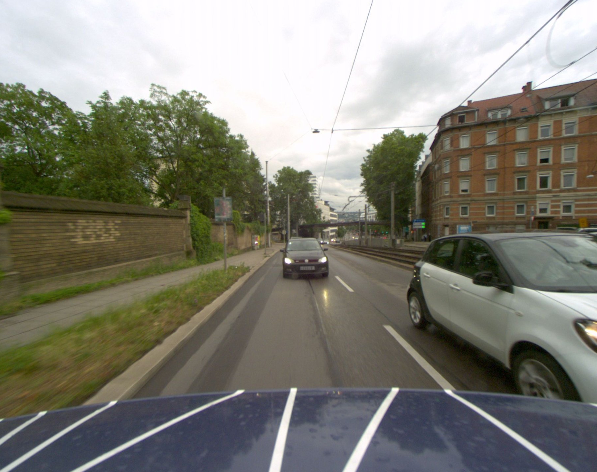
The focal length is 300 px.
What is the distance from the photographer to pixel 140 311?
5592 mm

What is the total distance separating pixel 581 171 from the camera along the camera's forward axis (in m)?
38.4

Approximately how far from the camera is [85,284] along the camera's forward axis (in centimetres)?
776

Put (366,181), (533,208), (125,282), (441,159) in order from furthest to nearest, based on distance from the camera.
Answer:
(366,181) > (441,159) > (533,208) > (125,282)

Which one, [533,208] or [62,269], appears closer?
[62,269]

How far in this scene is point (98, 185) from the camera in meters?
19.6

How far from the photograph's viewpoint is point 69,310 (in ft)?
20.3

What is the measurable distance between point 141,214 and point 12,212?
457cm

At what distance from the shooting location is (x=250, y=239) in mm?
28033

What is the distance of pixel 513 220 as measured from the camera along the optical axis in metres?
41.8

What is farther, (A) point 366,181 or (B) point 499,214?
(A) point 366,181

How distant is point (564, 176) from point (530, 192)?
388 cm

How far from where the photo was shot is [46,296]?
6612 mm

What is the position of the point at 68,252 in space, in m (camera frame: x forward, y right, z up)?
(7.31, -5.67, -0.40)

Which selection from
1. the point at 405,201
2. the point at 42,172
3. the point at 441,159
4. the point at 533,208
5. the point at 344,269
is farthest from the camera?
the point at 405,201

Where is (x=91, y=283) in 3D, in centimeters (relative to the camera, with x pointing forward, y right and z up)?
(797, -556, -128)

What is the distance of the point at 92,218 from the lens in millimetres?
8099

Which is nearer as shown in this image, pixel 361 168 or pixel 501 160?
pixel 501 160

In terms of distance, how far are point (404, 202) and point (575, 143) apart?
25.6 metres

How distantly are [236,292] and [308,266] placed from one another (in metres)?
3.59

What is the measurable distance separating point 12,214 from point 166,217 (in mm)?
6148

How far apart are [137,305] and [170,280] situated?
12.6 ft

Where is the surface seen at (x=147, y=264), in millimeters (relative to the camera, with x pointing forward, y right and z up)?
(10654, -5427, -1031)
